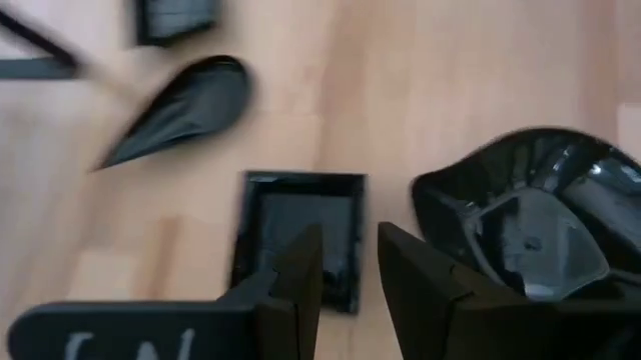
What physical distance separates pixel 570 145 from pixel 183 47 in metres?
0.21

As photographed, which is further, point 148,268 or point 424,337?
point 148,268

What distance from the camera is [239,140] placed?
18.1cm

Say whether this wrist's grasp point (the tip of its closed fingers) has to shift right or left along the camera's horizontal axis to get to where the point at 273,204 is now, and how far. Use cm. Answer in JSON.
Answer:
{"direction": "left", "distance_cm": 3.5}

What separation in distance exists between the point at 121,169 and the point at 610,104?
0.26m

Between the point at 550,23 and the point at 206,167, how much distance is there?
0.19 metres

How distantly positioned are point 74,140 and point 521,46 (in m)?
0.27

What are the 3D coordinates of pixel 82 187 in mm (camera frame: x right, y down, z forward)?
(-147, 3, 196)

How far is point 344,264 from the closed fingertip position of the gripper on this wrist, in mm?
44

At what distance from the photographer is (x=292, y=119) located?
0.581ft

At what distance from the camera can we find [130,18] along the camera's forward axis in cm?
20.8

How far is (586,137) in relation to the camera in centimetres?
12.0

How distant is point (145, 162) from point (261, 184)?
80mm

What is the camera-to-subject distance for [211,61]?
18.8 centimetres

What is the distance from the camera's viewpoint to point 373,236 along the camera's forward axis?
0.15 meters

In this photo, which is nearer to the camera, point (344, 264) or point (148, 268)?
point (344, 264)

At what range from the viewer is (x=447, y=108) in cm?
16.2

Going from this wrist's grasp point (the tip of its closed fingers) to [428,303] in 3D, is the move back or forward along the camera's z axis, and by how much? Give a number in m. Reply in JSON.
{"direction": "back", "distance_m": 0.043}

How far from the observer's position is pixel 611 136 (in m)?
0.14

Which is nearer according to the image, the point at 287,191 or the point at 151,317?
the point at 151,317

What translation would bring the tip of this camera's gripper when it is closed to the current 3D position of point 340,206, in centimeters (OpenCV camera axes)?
(-0.2, -0.8, 4.6)

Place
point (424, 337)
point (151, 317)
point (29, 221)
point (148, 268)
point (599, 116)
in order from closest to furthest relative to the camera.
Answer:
point (151, 317) < point (424, 337) < point (599, 116) < point (148, 268) < point (29, 221)

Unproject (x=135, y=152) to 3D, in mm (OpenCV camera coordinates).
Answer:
(-102, -17, 175)

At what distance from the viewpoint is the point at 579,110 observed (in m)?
0.15

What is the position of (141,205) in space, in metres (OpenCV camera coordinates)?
(-0.104, 0.013, 0.185)

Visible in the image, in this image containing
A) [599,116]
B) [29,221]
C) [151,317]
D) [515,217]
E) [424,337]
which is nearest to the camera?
[151,317]

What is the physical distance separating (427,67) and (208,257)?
151 mm
